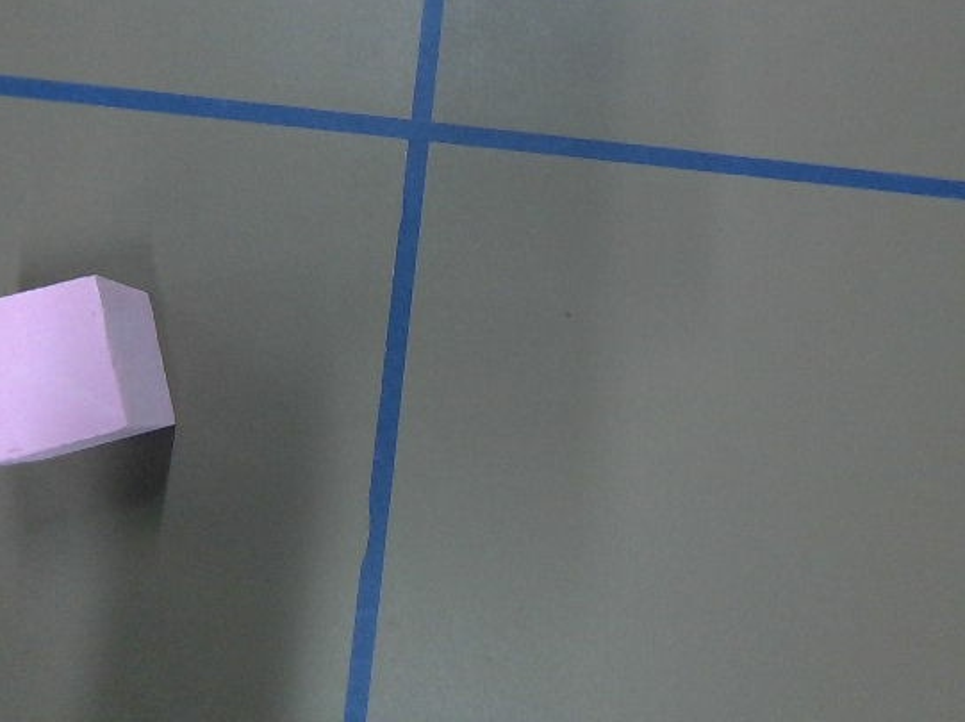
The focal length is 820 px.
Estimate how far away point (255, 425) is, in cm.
38.3
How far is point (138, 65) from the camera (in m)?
0.401
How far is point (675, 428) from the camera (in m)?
0.399
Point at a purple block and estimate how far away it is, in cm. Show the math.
Location: (57, 364)
Endpoints: (40, 288), (74, 450)
Apparent size = √((74 − 40)² + (450 − 288)²) = 166 px
True size ≈ 6.6 cm
Depth = focal length × true size / apparent size = 820 × 6.6 / 166 = 32.6 cm
